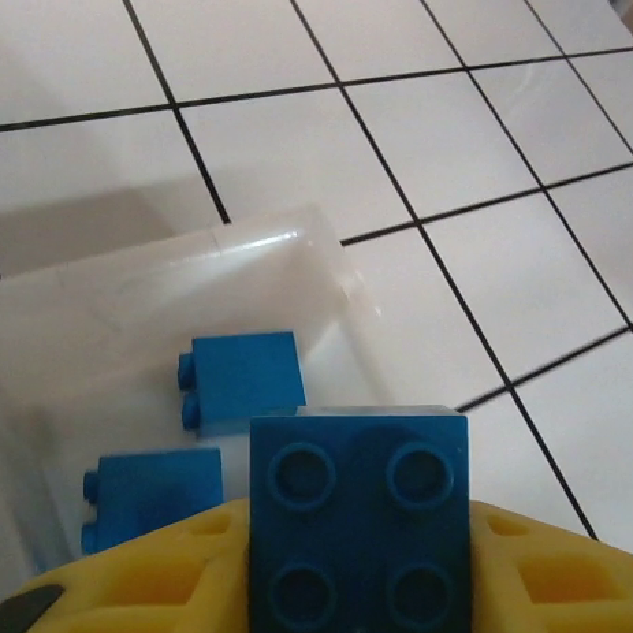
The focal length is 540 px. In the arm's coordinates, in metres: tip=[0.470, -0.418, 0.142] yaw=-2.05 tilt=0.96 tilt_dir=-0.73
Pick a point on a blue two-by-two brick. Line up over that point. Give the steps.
Blue two-by-two brick: at (361, 525)
Where the gripper would land: (352, 528)
Gap right in the picture ≈ -0.004 m
Gap up in the picture ≈ -0.001 m
Picture right, in the arm's axes = (cos(yaw), sin(yaw)) = (cos(-2.05), sin(-2.05)) = (-0.461, -0.887)
Picture up, in the arm's axes = (-sin(yaw), cos(yaw)) = (0.887, -0.461)
Move = gap right × picture right + gap up × picture up = -0.004 × (-0.461, -0.887) + (-0.001) × (0.887, -0.461) = (0.001, 0.004) m
Target = tip + move = (0.470, -0.418) + (0.001, 0.004) = (0.471, -0.414) m
Length of the move = √(0.001² + 0.004²) = 0.004 m
Lined up to begin with (within 0.02 m)? 0.004 < 0.02, so yes
